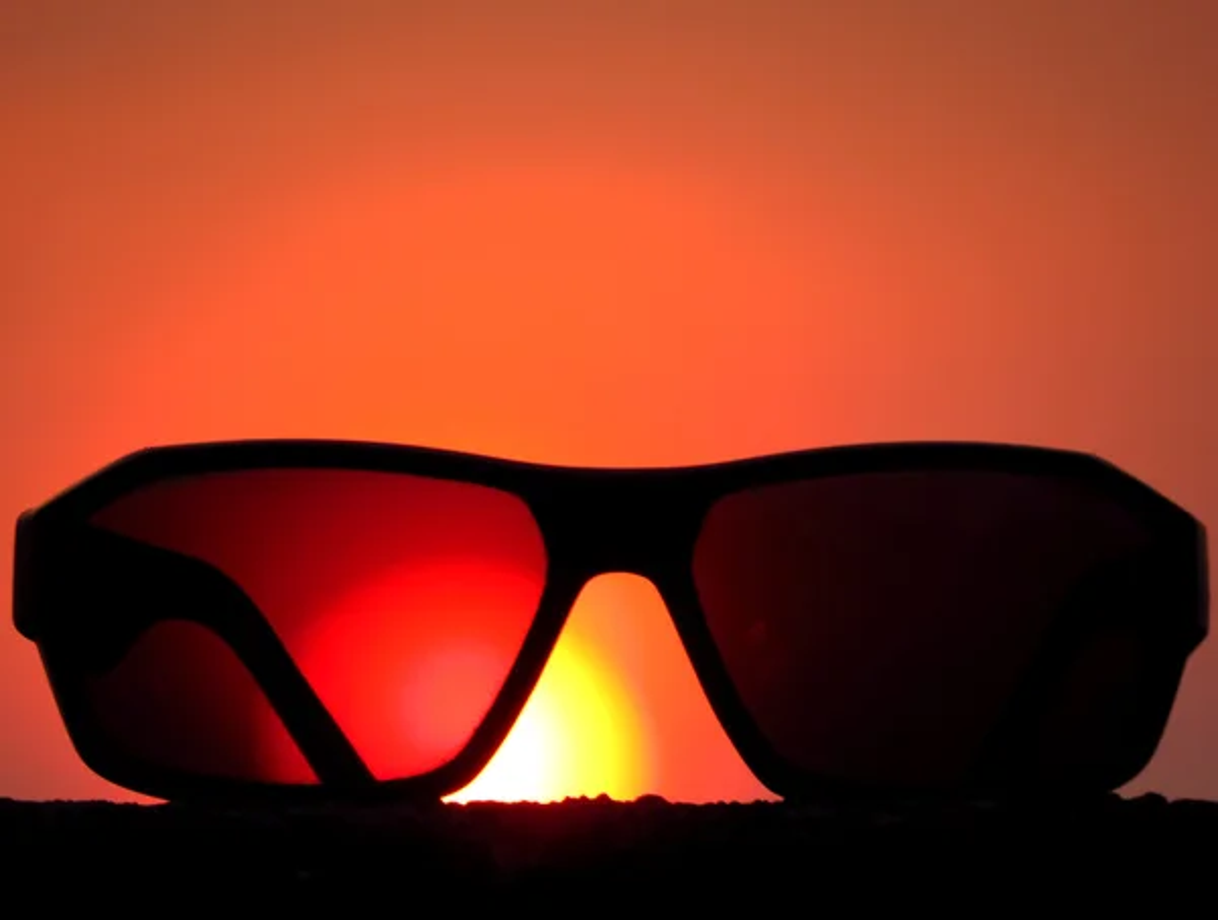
What is the longest measurement of the sunglass nose bridge seen at (x=620, y=524)? Use a full sentence. The true length of the sunglass nose bridge seen at (x=620, y=524), not its pixel size, is 1.9 centimeters.
Checking: how far is the sunglass nose bridge seen at (x=620, y=524) from my camera right now? Use a full sentence. The range from the camera to the sunglass nose bridge seen at (x=620, y=524) is 19.8 centimeters.
